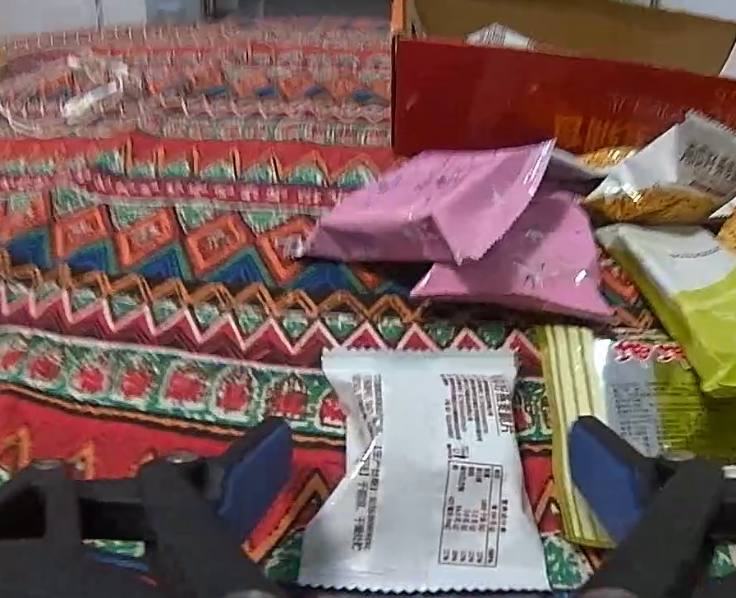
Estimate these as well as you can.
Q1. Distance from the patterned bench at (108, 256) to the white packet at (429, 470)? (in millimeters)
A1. Approximately 175 mm

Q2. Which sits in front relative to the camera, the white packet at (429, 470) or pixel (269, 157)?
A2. The white packet at (429, 470)

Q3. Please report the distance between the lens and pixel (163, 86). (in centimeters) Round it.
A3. Approximately 43 cm

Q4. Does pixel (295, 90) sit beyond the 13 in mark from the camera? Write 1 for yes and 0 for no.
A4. 1

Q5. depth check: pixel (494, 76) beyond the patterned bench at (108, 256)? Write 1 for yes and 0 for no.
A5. 1

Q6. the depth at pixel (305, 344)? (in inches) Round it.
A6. Approximately 9 in

